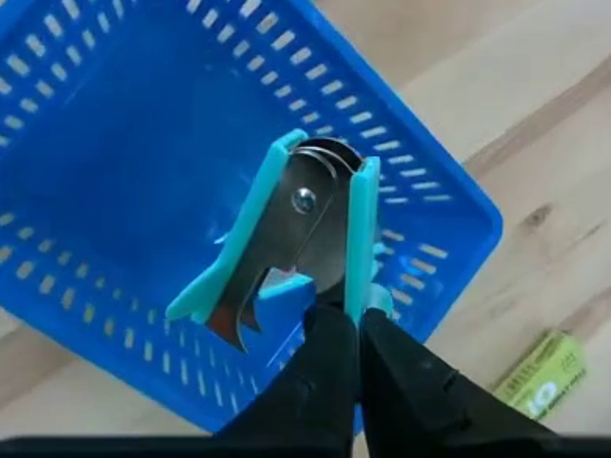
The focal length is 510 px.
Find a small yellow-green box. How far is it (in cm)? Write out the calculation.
Location: (549, 371)
Endpoints: (525, 358), (564, 394)
Span in pixels = √((564 − 525)² + (394 − 358)²) = 53 px
Physical span ≈ 2.8 cm
Distance from the camera = focal length × physical span / span in pixels = 510 × 2.8 / 53 = 26.9 cm
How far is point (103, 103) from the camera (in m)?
0.199
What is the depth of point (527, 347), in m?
0.293
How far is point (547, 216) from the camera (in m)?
0.287
